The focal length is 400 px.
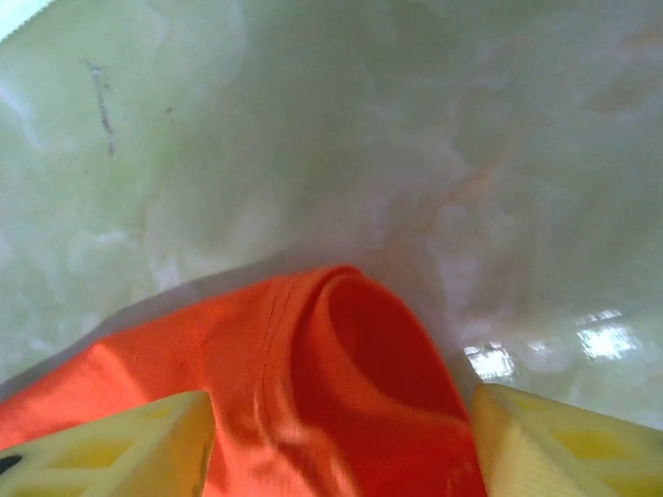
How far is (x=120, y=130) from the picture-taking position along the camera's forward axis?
0.124 metres

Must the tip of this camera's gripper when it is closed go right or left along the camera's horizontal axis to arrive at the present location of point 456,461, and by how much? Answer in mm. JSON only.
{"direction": "right", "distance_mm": 29}

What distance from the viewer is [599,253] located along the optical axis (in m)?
0.098

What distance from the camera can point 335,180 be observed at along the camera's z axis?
0.110 metres

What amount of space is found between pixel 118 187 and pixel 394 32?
97 millimetres

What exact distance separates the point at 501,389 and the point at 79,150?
0.142 meters

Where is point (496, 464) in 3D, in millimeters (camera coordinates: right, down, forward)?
(32, 43, 80)

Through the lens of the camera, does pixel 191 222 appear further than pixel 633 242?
Yes

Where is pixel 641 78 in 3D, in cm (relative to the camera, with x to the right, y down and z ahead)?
(6.5, -3.6, 8.5)

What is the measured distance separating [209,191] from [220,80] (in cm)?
3.2

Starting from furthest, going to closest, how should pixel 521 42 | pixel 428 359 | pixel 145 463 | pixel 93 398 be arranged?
pixel 93 398 > pixel 428 359 > pixel 521 42 > pixel 145 463

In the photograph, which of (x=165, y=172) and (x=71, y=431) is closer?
(x=71, y=431)

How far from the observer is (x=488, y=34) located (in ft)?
0.296

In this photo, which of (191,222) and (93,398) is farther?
(93,398)

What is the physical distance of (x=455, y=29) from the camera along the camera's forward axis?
0.092m

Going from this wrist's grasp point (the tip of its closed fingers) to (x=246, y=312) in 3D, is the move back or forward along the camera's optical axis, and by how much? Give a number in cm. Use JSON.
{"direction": "forward", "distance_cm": 3.2}

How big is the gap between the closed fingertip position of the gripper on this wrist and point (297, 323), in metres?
0.026

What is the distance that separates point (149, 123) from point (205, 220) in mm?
33

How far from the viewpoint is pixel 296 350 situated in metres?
0.107

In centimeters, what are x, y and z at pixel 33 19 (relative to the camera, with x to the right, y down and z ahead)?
(-9.0, -6.9, 11.9)

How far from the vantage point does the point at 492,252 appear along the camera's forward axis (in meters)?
0.105

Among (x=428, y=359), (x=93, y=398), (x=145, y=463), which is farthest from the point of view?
(x=93, y=398)

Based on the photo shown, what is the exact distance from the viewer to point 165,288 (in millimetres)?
139

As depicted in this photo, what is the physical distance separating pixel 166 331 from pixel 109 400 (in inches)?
1.68

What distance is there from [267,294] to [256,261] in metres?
0.011

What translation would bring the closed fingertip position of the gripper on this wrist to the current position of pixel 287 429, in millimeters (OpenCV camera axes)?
(-13, 8, 6)

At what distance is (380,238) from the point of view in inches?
4.41
